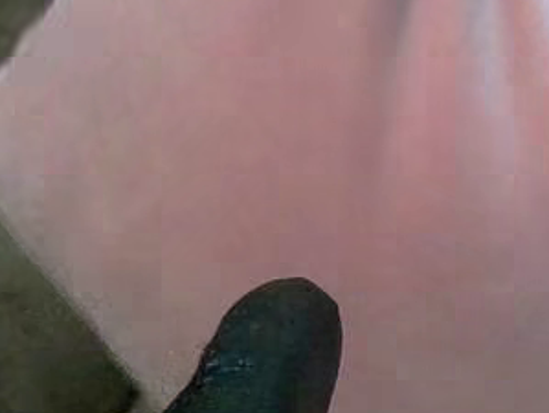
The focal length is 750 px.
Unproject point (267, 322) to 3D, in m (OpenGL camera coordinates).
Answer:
(-0.001, -0.013, -0.083)

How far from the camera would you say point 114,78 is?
0.239 metres

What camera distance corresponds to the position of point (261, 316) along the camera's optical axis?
0.276 ft

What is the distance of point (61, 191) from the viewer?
0.249 metres

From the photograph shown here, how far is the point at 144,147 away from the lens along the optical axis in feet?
0.765

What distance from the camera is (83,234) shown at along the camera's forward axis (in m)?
0.245

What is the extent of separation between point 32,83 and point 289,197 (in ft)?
0.334

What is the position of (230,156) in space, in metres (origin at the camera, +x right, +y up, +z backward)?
(-0.011, 0.014, -0.217)

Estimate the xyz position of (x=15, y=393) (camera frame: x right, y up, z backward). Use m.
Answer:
(-0.186, -0.137, -0.576)

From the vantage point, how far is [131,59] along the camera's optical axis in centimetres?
23.4

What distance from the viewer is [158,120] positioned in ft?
0.753

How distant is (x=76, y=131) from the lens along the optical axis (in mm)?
247

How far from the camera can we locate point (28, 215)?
0.258 m
